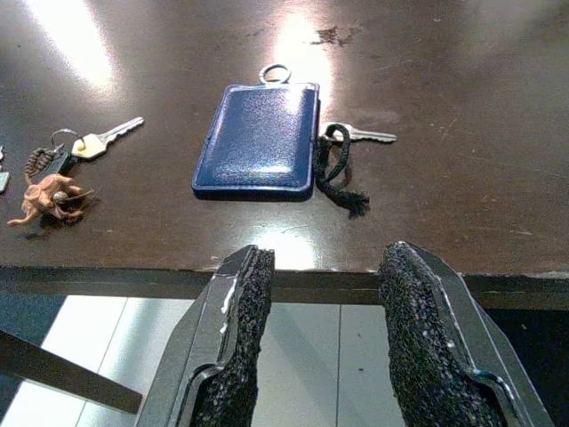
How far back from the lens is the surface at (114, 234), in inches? 7.9 inches
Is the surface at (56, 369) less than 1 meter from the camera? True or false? true
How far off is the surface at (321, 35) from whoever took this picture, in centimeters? 31.8 centimeters
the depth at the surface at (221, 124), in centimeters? 23.7 centimeters
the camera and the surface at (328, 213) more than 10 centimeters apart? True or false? true
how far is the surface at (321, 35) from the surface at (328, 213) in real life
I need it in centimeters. 19.9 centimeters
